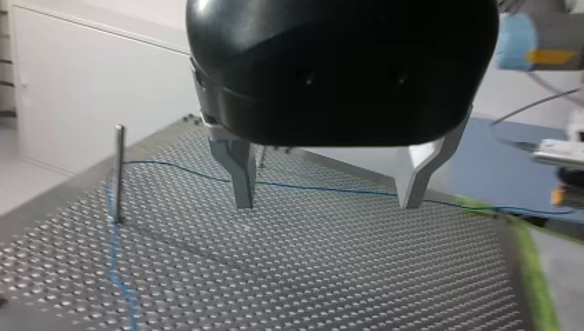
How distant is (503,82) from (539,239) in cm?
77.6

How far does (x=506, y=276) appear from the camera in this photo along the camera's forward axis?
74.4cm

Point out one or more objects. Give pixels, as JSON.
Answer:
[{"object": "blue cable", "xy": [115, 275]}]

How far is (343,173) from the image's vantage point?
3.183 ft

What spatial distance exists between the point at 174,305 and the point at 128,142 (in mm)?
1345

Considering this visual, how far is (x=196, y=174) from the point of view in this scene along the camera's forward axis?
81.6cm

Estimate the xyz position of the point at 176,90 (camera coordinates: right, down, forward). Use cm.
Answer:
(-44.6, -32.8, 155.9)

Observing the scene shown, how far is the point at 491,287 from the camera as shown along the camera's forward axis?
0.71m

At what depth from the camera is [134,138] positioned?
170.3 centimetres

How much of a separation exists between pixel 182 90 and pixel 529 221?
1203 mm

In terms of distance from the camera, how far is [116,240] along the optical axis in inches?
23.66

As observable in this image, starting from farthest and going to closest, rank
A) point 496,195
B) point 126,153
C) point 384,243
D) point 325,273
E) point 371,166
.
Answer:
point 371,166 > point 496,195 > point 126,153 > point 384,243 > point 325,273

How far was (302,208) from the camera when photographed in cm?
79.1

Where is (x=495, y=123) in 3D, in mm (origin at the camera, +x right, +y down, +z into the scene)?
(675, -188, 1430)

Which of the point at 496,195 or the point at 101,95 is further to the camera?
the point at 101,95

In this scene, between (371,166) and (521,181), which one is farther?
(371,166)

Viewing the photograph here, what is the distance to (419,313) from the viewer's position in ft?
2.00

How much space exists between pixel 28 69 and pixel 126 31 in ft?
1.64
